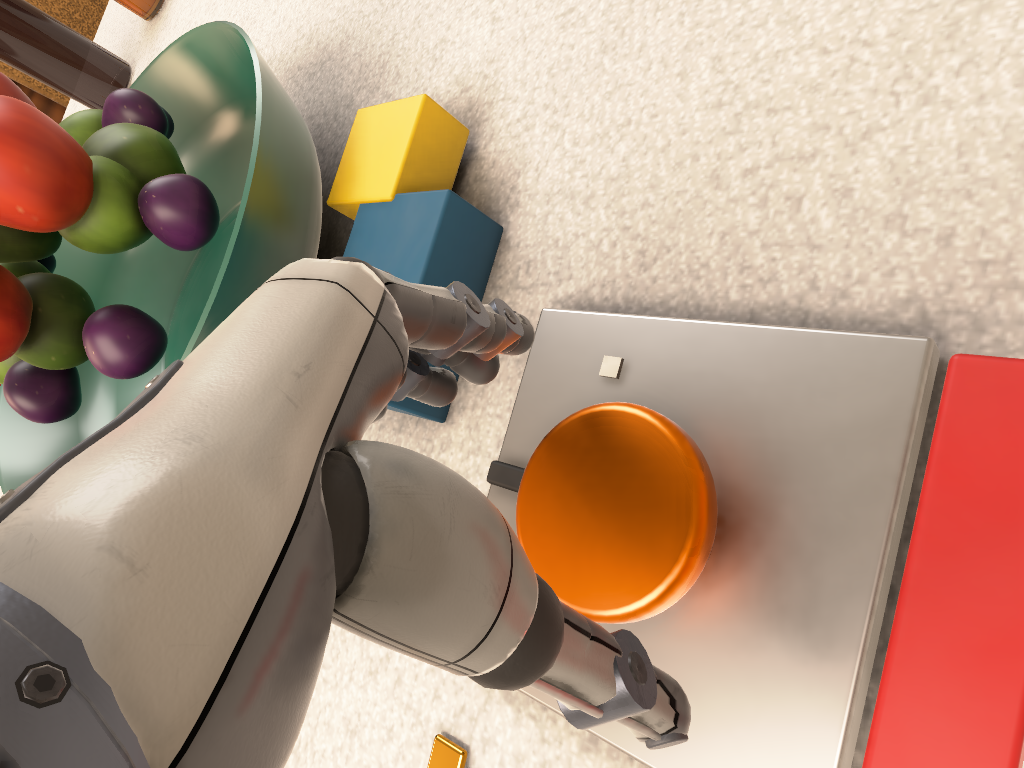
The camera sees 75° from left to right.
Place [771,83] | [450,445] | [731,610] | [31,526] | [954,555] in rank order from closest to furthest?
[31,526], [954,555], [731,610], [771,83], [450,445]

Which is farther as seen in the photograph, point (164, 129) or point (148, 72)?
point (148, 72)

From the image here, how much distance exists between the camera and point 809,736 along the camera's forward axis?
0.19 meters

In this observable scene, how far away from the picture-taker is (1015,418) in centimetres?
13.5

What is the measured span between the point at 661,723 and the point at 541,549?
3.02 inches

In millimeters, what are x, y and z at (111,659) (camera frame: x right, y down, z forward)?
(-38, 26, 65)

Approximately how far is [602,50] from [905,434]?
0.786 feet

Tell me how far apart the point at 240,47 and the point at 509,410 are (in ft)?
1.01

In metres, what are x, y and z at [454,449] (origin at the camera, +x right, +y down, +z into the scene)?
(-0.028, 0.032, 0.323)

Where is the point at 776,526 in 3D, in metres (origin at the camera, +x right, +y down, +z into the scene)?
(0.082, 0.044, 0.208)

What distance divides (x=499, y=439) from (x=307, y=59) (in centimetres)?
40.9

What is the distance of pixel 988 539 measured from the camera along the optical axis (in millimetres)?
133

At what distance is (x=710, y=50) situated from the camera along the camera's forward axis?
0.961ft

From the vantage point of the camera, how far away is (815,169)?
24.8 centimetres

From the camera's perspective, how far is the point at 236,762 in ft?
0.23

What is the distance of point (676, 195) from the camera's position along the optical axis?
28.3 centimetres

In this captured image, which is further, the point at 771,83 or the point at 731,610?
the point at 771,83

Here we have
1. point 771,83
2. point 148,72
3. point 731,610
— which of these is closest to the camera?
point 731,610

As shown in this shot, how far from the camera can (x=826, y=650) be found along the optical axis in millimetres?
191

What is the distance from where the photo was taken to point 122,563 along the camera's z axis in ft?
0.23

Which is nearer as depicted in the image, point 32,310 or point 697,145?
point 697,145

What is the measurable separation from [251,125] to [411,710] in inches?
16.73
